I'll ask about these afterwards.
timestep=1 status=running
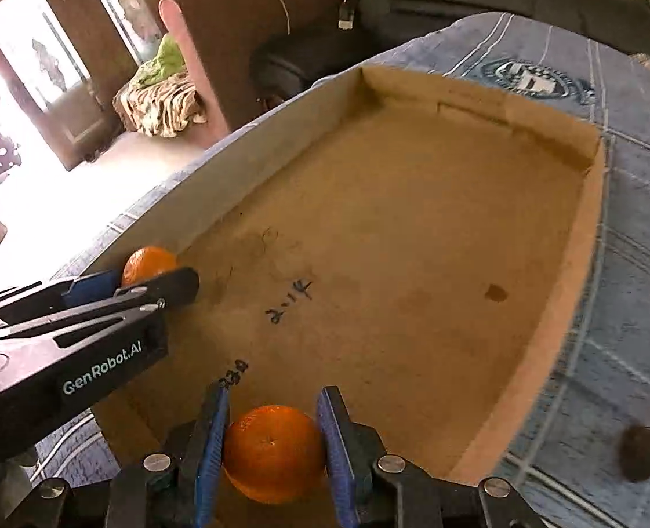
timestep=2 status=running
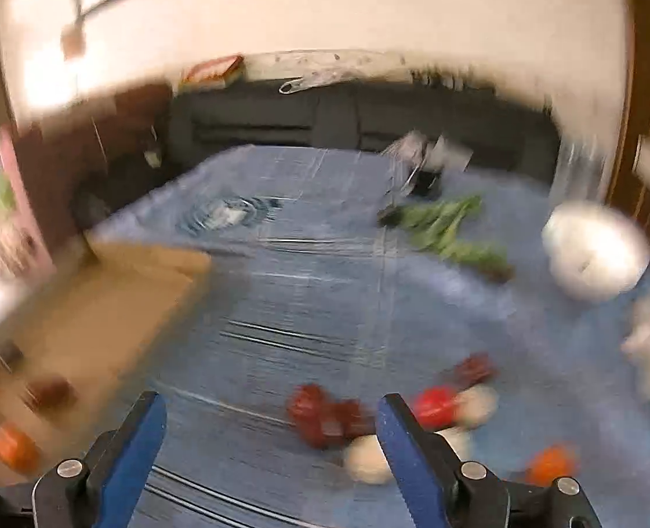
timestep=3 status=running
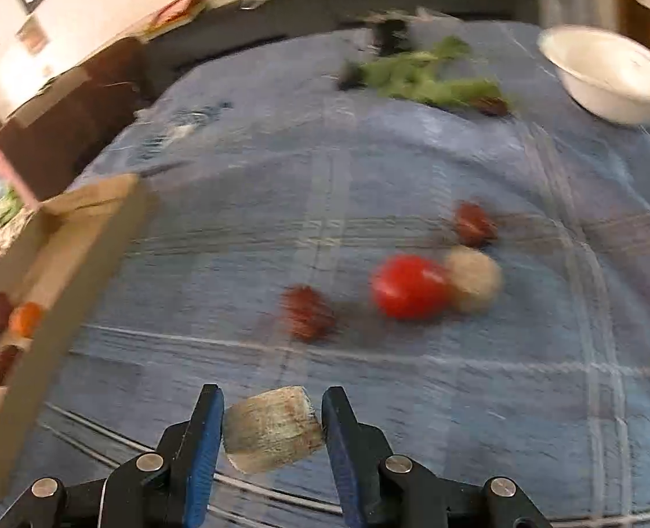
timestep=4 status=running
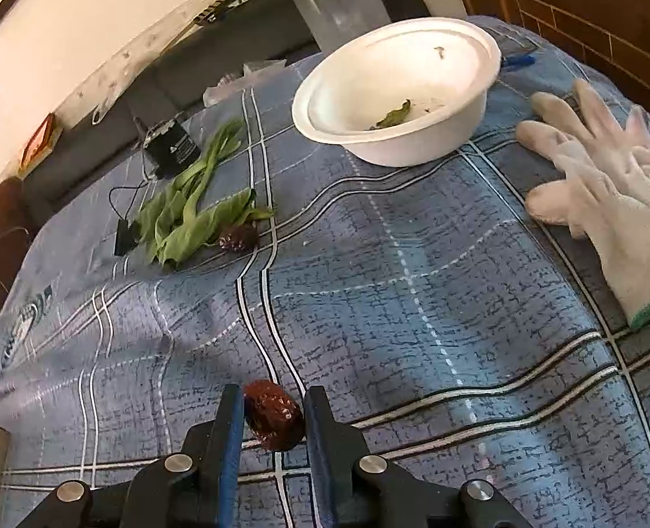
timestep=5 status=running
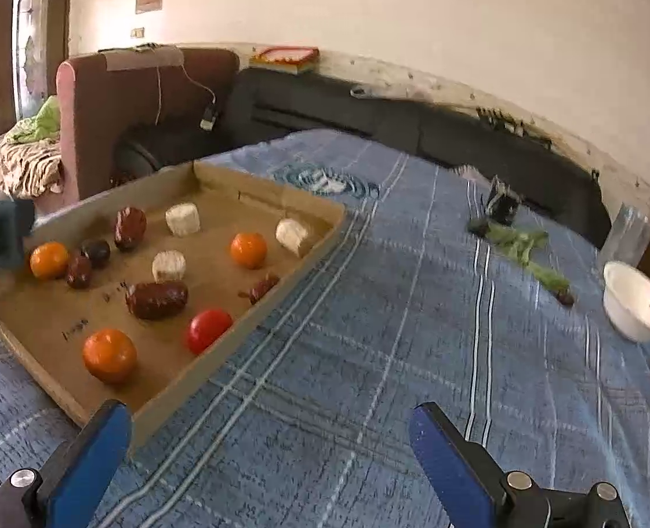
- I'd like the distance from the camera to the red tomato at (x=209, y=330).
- Around 20.3 centimetres
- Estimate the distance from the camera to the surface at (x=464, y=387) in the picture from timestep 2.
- Around 26.1 centimetres
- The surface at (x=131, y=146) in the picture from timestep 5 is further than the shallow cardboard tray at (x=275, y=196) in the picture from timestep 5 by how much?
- Around 92.0 centimetres
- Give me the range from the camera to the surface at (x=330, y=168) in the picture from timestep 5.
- Around 58.4 centimetres
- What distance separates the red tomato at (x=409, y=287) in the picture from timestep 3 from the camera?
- Around 15.2 centimetres
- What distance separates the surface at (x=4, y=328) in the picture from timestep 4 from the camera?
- Around 38.1 centimetres
